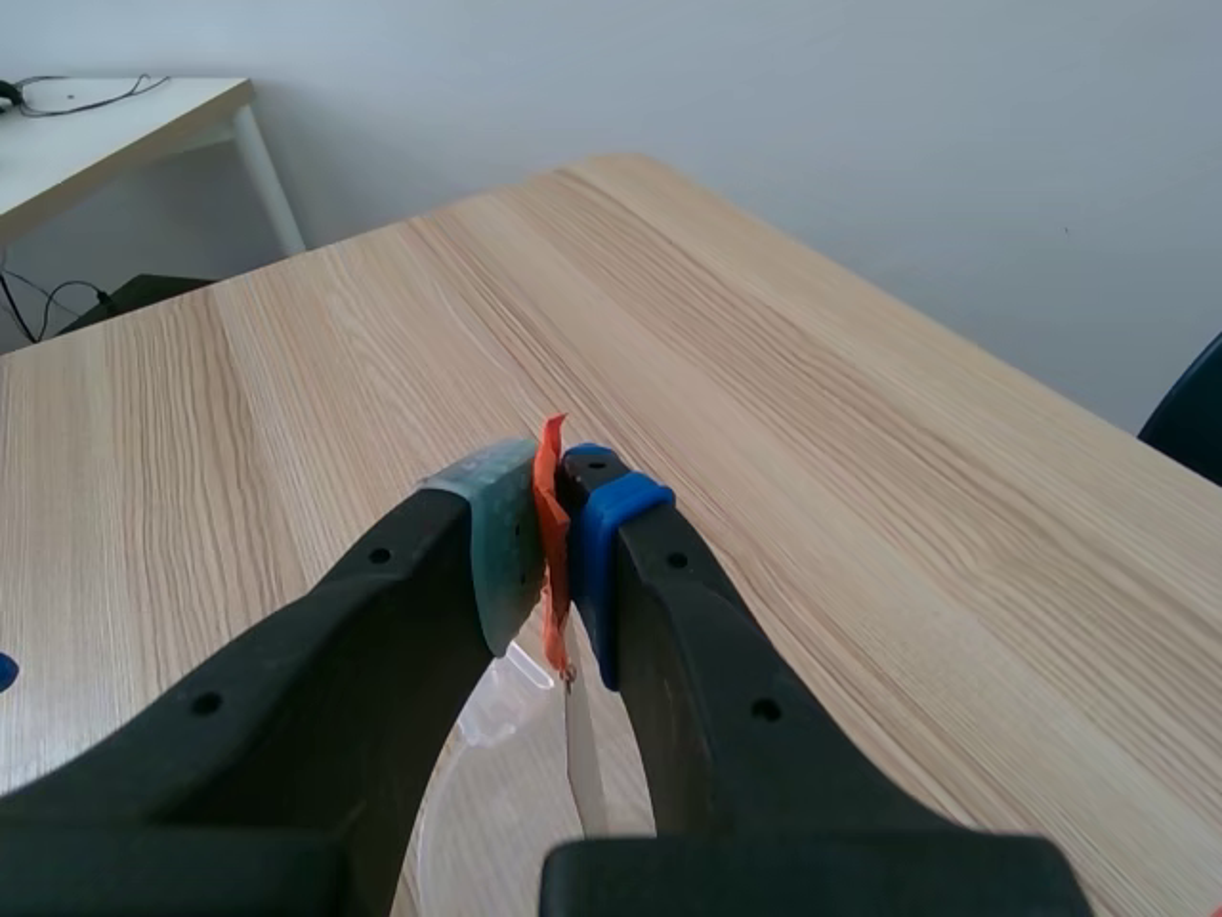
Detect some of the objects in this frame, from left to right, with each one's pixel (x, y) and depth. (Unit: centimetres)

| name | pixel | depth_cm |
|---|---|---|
| white desk | [46, 165] | 82.3 |
| clear plastic lid | [499, 801] | 28.4 |
| blue object | [592, 533] | 10.4 |

